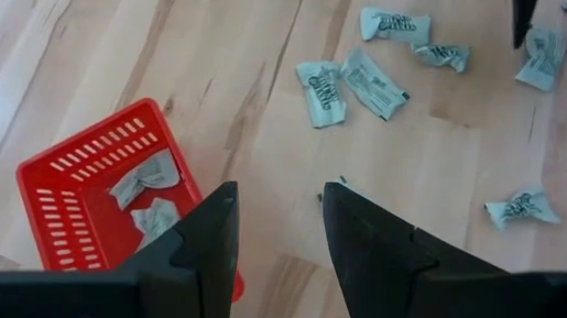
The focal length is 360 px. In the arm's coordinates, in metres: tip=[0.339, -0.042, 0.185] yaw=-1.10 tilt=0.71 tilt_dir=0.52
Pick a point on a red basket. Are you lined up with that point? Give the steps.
Red basket: at (75, 193)
Where the gripper would land if lowered vertically: (273, 242)
Offset right in the picture ≈ -0.164 m
Offset up in the picture ≈ 0.039 m
Picture right, in the arm's axes = (cos(yaw), sin(yaw)) = (cos(-1.10), sin(-1.10)) = (0.454, -0.891)
Picture up, in the arm's axes = (-sin(yaw), cos(yaw)) = (0.891, 0.454)
Move = offset right × picture right + offset up × picture up = -0.164 × (0.454, -0.891) + 0.039 × (0.891, 0.454) = (-0.040, 0.164) m
Goal = tip + move = (0.339, -0.042) + (-0.040, 0.164) = (0.299, 0.122) m
Length of the move = √((-0.040)² + 0.164²) = 0.169 m
Lined up (within 0.02 m)? 0.169 ≥ 0.02, so no
